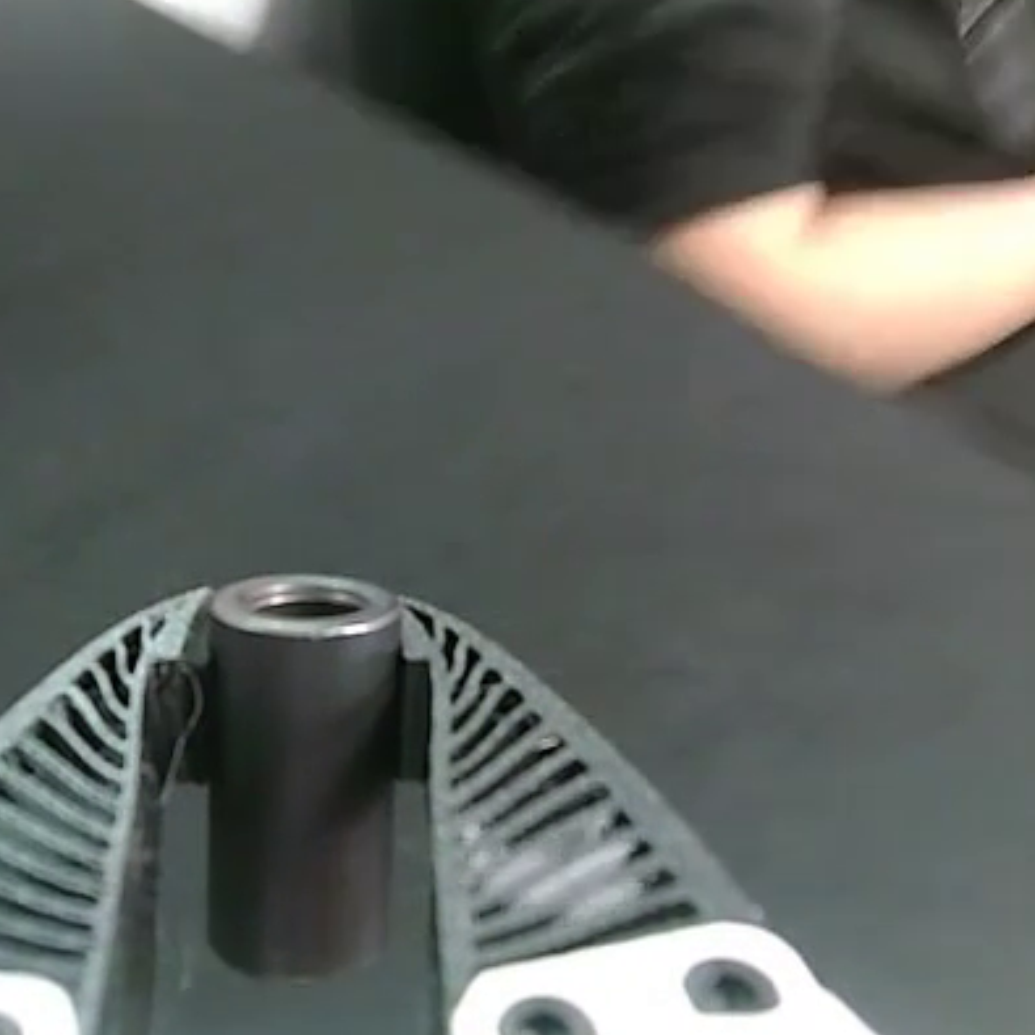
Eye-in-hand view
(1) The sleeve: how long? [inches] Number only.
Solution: 1.7
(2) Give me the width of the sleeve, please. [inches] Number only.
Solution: 0.8
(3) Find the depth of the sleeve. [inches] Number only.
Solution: 4.7
